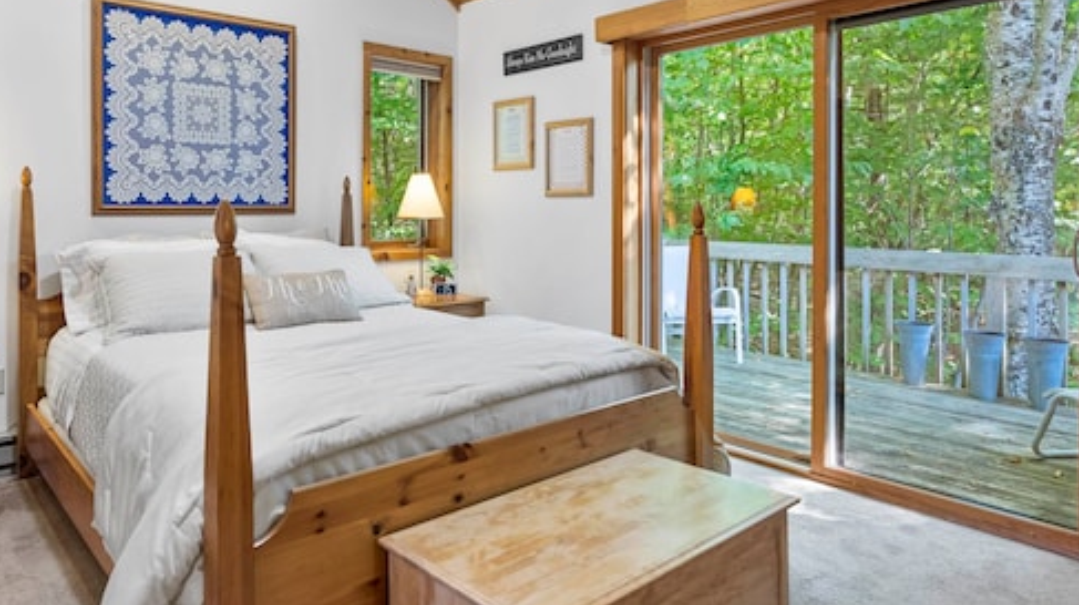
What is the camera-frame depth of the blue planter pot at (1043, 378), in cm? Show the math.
Opposite edges: (1043, 337), (1043, 409)
Actual span parallel to the image plane: about 25.6 cm
Apparent span = 409 - 337 = 72 px
Focal length: about 740 px
Distance = focal length * actual span / apparent span = 740 * 25.6 / 72 = 263.1 cm
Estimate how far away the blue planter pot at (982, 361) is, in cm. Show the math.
Opposite edges: (985, 329), (985, 401)
Actual span parallel to the image plane: about 27.1 cm
Apparent span = 401 - 329 = 72 px
Distance = focal length * actual span / apparent span = 740 * 27.1 / 72 = 278.5 cm
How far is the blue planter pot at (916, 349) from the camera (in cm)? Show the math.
Opposite edges: (914, 320), (914, 386)
Actual span parallel to the image plane: about 26.8 cm
Apparent span = 386 - 320 = 66 px
Distance = focal length * actual span / apparent span = 740 * 26.8 / 66 = 300.5 cm
